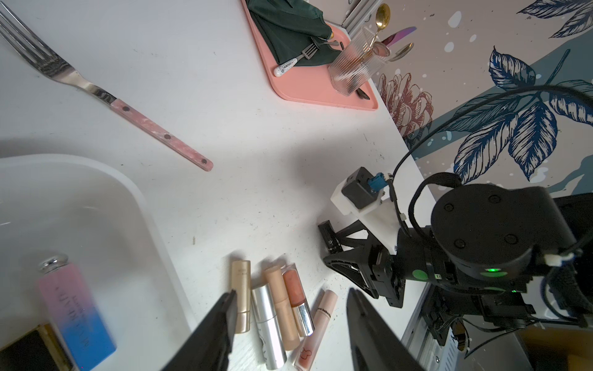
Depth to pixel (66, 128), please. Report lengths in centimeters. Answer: 19.6
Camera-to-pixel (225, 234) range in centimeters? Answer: 24.6
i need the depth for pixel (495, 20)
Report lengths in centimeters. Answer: 51.9
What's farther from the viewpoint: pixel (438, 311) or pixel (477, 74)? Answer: pixel (477, 74)
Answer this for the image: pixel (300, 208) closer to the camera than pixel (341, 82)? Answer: yes
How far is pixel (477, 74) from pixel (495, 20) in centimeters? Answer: 11.4
